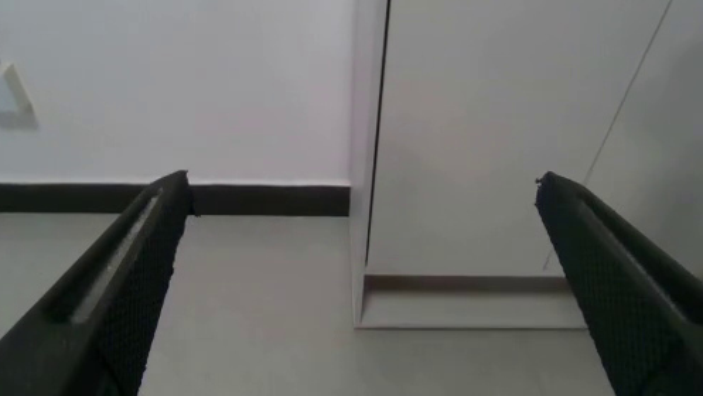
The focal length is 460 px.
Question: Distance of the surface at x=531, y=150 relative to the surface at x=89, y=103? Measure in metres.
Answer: 0.616

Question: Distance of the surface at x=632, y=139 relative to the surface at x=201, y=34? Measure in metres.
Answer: 0.536

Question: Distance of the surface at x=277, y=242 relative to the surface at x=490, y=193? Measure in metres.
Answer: 0.389

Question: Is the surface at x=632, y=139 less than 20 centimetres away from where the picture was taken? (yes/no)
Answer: No.

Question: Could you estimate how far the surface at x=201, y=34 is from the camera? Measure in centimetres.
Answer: 62.5

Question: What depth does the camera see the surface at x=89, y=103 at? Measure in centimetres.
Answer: 67.4

